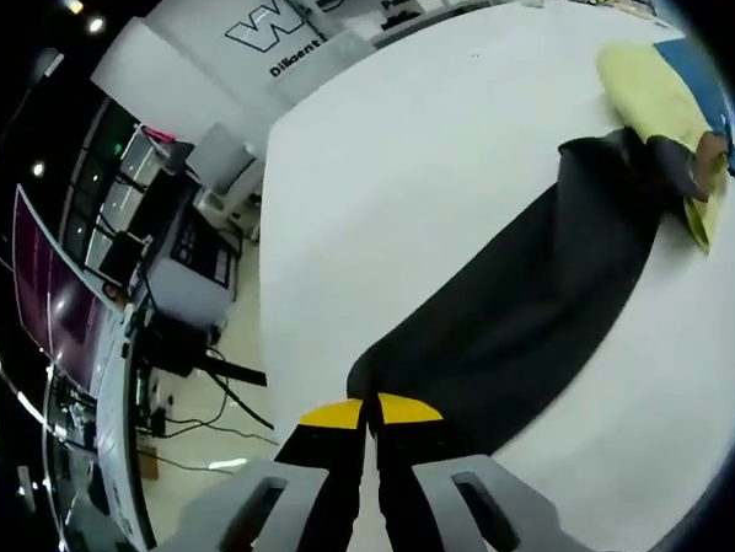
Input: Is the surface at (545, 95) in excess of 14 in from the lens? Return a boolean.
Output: False
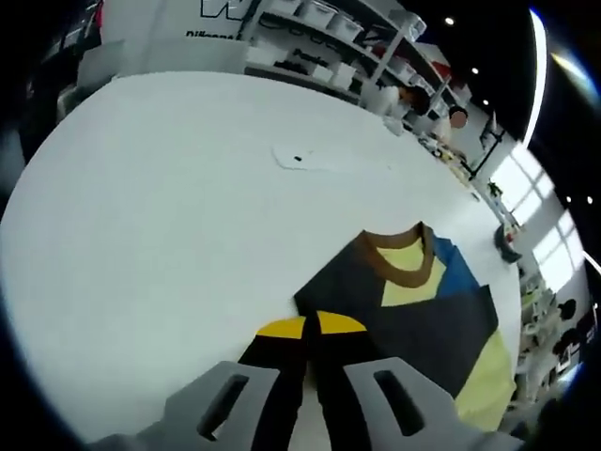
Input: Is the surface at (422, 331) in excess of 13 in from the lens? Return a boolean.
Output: False
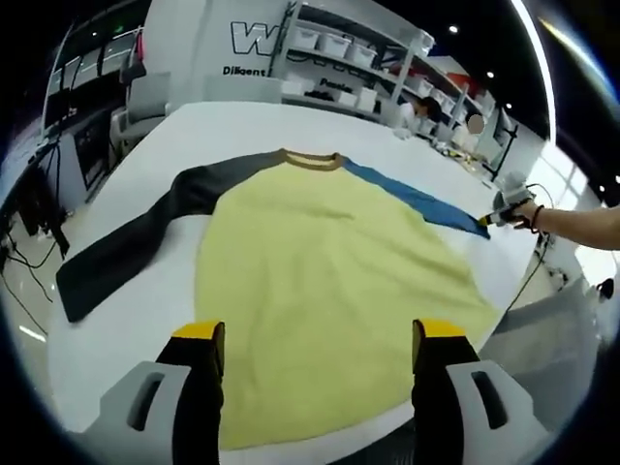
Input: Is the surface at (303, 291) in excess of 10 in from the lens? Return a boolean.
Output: False
